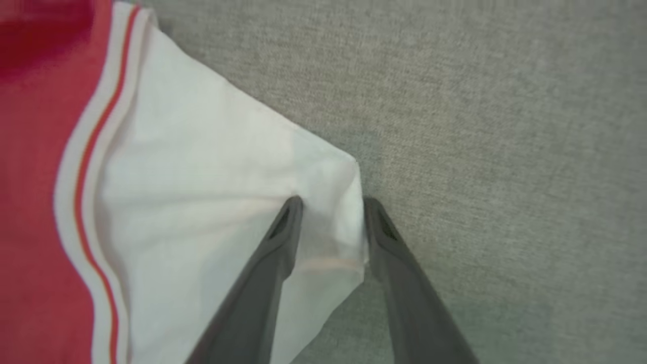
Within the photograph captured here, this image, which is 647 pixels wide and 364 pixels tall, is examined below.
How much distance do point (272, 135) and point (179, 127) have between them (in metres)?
0.037

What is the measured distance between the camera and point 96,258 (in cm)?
10.3

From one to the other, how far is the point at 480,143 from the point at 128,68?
0.136 meters

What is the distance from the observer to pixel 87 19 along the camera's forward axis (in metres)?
0.089

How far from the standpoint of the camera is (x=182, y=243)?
0.104 metres

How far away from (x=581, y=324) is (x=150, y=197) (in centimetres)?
18.6

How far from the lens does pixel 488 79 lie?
8.8cm

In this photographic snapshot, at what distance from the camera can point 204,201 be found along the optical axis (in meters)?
0.100

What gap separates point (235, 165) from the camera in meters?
0.098

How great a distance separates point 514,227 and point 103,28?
172mm

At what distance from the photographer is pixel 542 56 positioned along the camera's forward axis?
86 mm

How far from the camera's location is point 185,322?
4.25 inches

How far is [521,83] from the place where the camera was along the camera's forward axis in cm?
8.7

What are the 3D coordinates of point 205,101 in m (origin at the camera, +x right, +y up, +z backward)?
(-0.046, 0.031, -0.096)

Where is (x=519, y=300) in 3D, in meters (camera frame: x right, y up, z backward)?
(0.079, -0.048, -0.097)

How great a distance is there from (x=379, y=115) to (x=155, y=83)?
0.087m

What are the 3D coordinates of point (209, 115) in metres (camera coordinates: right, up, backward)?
(-0.044, 0.026, -0.096)

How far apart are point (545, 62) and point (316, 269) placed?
0.115 metres
